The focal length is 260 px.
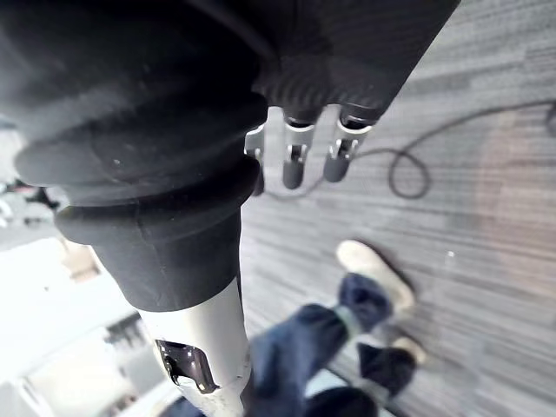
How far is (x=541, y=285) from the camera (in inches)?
18.83

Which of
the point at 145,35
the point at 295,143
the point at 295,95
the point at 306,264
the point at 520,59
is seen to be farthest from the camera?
the point at 306,264

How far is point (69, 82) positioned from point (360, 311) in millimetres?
665

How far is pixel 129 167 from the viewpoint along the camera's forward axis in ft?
0.169

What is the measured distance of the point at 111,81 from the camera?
45 mm

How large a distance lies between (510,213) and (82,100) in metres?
0.636

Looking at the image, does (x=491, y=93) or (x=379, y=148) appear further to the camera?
(x=379, y=148)

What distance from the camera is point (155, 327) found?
0.072 metres

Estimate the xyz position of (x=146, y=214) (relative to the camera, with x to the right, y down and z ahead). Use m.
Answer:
(-0.026, -0.001, 0.056)

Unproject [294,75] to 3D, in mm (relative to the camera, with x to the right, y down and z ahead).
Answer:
(8, -45, 83)

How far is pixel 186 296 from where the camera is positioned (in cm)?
6.7

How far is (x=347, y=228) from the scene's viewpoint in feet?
2.440

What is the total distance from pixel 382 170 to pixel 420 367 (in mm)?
577

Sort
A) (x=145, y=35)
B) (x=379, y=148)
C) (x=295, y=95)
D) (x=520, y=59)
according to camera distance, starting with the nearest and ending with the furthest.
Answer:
(x=145, y=35) → (x=295, y=95) → (x=520, y=59) → (x=379, y=148)

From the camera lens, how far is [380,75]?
0.086 meters

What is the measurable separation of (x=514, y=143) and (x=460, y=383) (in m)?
0.607

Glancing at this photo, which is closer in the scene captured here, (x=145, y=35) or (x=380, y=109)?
(x=145, y=35)

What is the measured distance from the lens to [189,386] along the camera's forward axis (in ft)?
0.255

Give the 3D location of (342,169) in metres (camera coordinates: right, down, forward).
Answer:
(0.051, -0.035, 0.185)

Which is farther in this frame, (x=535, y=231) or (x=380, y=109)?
(x=535, y=231)

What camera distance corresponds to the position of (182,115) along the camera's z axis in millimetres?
51

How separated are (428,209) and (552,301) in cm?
26.6

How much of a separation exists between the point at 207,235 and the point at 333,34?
63mm
